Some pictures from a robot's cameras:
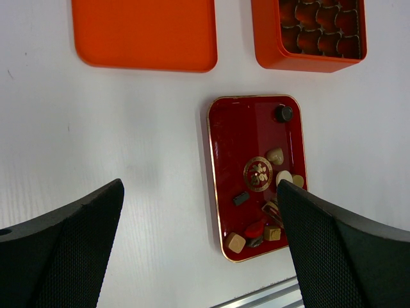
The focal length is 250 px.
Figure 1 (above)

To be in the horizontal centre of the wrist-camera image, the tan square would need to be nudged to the left.
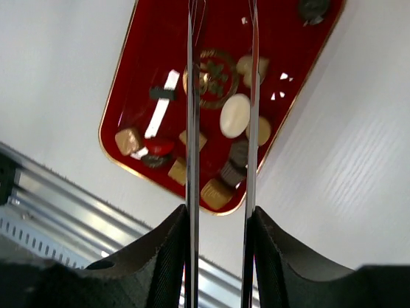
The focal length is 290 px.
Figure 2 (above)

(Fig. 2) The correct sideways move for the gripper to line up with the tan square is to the left.
